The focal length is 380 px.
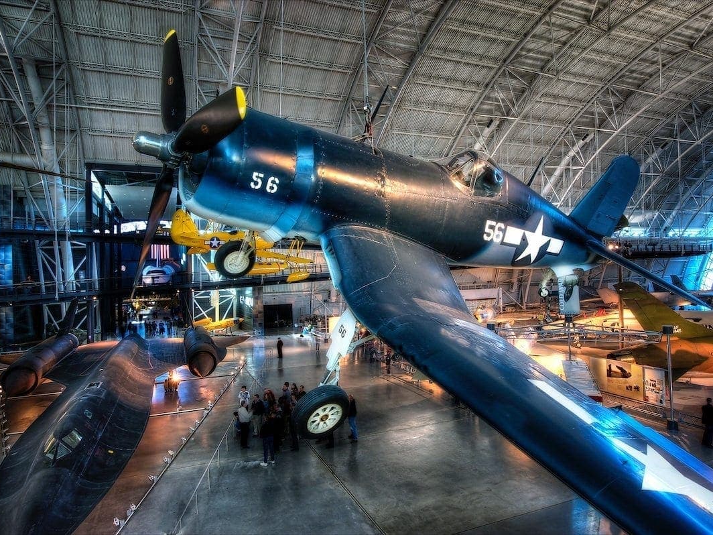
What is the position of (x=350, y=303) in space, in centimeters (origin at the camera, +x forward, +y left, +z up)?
(451, 7, -43)

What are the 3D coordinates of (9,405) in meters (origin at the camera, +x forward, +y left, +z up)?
(12.10, 11.21, -4.45)

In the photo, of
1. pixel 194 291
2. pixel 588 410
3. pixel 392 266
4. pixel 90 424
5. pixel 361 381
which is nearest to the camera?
pixel 588 410

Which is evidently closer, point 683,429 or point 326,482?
point 326,482

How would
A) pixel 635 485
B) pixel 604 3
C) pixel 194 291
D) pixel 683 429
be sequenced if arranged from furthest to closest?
pixel 194 291 → pixel 604 3 → pixel 683 429 → pixel 635 485

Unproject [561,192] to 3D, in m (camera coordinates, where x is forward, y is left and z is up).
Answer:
(31.64, -17.12, 6.26)

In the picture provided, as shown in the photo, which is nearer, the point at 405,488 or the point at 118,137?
the point at 405,488

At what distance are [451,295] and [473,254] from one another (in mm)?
1489

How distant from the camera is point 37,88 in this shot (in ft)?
57.2

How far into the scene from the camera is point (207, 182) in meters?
4.74

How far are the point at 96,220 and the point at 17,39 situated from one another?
12.3 meters

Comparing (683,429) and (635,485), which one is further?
(683,429)

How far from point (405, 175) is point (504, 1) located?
60.2 ft

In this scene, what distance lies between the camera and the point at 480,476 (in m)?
7.74

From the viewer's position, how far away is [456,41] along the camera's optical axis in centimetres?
2013

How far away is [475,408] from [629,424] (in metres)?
1.37

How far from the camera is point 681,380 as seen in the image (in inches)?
550

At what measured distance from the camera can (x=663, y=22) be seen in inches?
830

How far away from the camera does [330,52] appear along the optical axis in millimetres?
19409

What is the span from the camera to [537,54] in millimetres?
21837

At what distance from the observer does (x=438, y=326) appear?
392 cm

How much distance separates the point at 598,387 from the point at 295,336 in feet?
60.7

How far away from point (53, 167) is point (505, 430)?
23852 mm
